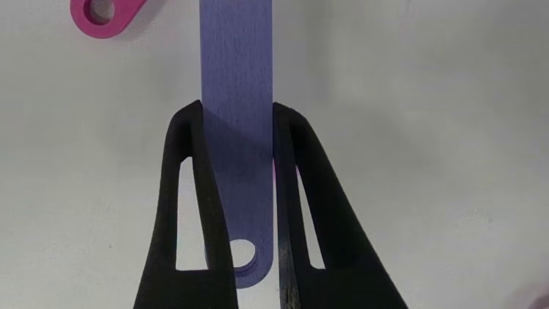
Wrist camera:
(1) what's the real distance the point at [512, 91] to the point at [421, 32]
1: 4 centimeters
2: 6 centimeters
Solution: 1
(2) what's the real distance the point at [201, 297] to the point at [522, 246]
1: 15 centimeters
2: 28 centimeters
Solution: 1
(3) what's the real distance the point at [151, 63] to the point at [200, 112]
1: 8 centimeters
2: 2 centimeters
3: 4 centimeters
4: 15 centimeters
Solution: 3
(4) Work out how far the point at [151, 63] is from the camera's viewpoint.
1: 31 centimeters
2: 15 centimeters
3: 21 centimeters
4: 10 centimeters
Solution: 2
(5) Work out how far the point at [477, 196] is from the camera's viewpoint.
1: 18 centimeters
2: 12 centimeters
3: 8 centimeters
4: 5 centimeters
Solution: 1
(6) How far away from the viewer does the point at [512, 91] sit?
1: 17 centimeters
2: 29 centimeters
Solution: 1
